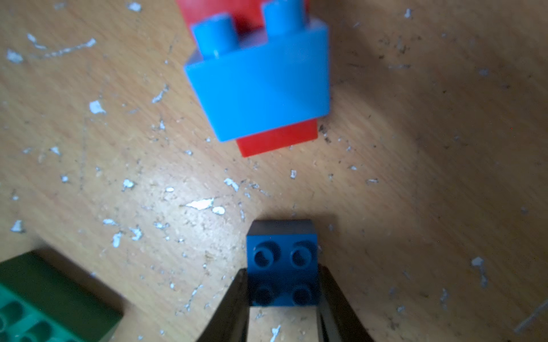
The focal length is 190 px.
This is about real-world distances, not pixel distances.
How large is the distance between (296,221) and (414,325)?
0.274ft

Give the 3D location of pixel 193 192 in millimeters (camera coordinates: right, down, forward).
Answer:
(-45, 11, 103)

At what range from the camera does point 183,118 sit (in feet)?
0.33

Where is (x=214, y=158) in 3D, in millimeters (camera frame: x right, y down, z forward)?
(-33, -6, 101)

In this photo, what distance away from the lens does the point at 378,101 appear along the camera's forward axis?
96mm

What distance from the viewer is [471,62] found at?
9.3cm

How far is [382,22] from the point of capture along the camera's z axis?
0.09 meters

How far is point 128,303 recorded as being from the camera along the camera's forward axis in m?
0.11

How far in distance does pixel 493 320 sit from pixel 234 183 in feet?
0.50

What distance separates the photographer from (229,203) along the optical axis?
10.3 centimetres

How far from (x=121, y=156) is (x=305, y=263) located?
10.8 centimetres

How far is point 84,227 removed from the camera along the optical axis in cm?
10.7

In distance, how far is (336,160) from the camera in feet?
0.33

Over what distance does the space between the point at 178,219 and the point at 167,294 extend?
0.135ft

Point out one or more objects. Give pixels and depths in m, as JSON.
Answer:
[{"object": "dark-blue square brick", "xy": [282, 252], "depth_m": 0.084}]
